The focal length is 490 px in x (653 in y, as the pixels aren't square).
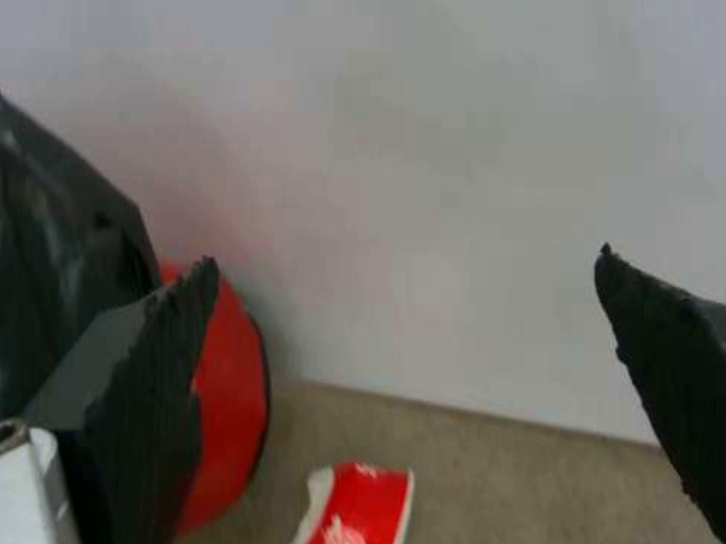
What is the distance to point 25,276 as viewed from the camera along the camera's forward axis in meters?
0.264

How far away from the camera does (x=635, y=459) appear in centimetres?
47.4

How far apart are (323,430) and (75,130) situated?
0.326m

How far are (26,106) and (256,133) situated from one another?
0.230 metres

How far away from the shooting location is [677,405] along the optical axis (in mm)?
95

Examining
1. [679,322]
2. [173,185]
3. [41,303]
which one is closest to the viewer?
[679,322]

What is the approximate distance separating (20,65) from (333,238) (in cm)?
29.0

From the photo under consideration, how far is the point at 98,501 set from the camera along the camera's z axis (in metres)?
0.074

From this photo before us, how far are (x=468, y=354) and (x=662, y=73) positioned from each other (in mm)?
239

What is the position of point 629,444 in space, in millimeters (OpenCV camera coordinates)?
(268, 130, 479)

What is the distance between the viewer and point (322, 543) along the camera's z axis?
1.419 ft

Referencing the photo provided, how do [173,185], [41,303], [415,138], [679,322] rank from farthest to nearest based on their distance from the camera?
[173,185]
[415,138]
[41,303]
[679,322]

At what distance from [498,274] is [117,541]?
1.172 feet

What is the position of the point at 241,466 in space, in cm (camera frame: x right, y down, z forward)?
(-10.5, 12.7, 41.9)

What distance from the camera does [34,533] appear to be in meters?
0.061

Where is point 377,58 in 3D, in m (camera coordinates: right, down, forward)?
(0.010, -0.108, 0.330)

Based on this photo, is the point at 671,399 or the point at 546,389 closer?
the point at 671,399

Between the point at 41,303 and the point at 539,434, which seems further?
the point at 539,434

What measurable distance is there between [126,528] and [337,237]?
1.145 ft

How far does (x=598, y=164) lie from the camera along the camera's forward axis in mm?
329

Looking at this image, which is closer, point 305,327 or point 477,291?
point 477,291

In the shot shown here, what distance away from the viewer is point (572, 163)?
0.333 metres

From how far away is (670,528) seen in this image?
43.8 cm
